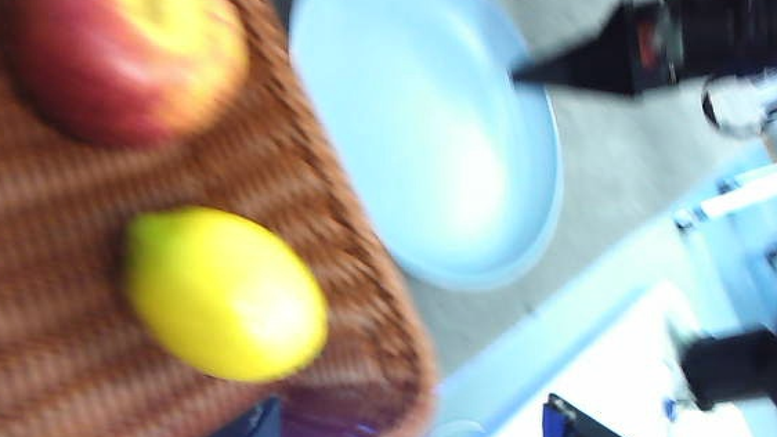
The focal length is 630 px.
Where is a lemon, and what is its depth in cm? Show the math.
Position in the image: (219, 288)
Edge pixels: (127, 293), (321, 293)
Size in pixels = 321 - 127 = 194 px
Real size ≈ 7.0 cm
Depth = focal length × real size / size in pixels = 630 × 7.0 / 194 = 22.7 cm
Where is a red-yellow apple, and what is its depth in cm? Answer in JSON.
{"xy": [130, 53], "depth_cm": 20.4}
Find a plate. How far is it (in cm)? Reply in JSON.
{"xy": [407, 50], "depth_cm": 40.6}
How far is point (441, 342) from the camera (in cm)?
36.9
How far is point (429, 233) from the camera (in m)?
0.382
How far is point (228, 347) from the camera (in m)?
0.224
